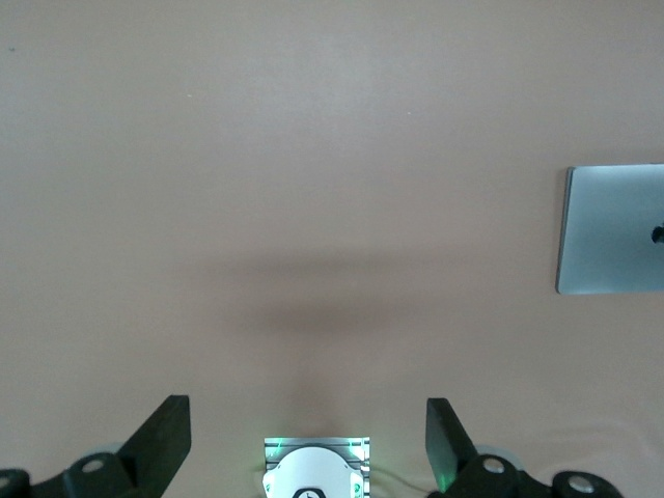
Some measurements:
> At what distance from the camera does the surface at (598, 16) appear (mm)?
572 millimeters.
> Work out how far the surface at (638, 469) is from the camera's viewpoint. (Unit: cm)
75.1 centimeters.
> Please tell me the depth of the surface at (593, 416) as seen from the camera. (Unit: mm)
725 millimeters.
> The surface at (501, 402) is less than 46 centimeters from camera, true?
No.
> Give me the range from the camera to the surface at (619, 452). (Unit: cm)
74.3 centimeters.
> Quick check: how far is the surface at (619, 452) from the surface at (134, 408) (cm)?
89.8 centimeters.
